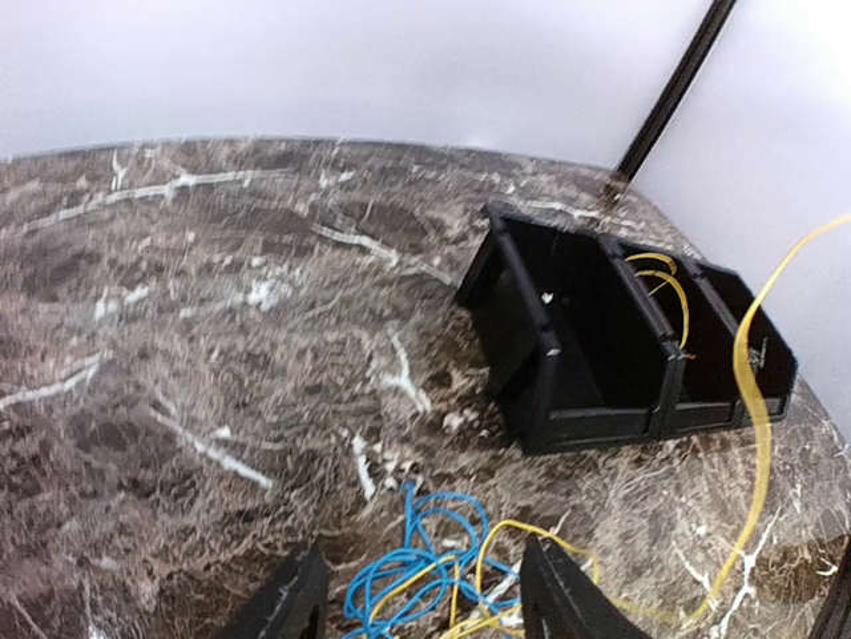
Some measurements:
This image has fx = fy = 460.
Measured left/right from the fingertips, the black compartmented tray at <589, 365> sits 14.3 cm to the right.
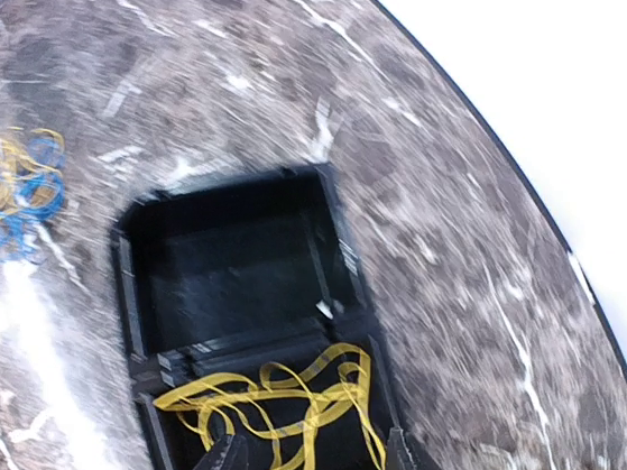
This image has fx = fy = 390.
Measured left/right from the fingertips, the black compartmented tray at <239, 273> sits 6.4 cm to the left.
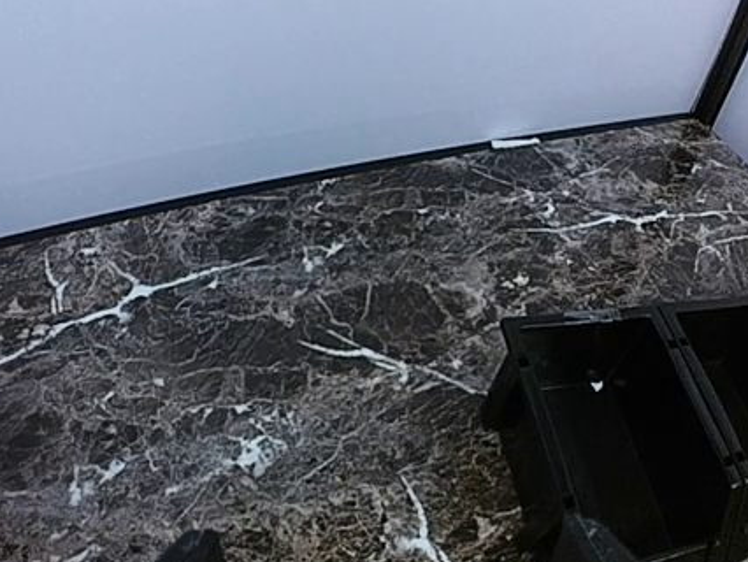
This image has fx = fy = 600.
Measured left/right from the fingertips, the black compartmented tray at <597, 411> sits 15.5 cm to the right.
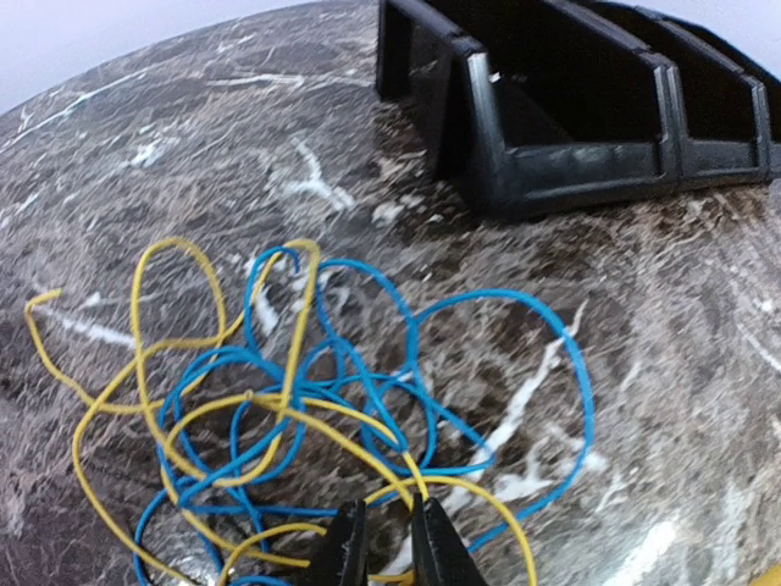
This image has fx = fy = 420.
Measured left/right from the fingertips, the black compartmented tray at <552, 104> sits 11.2 cm to the right.
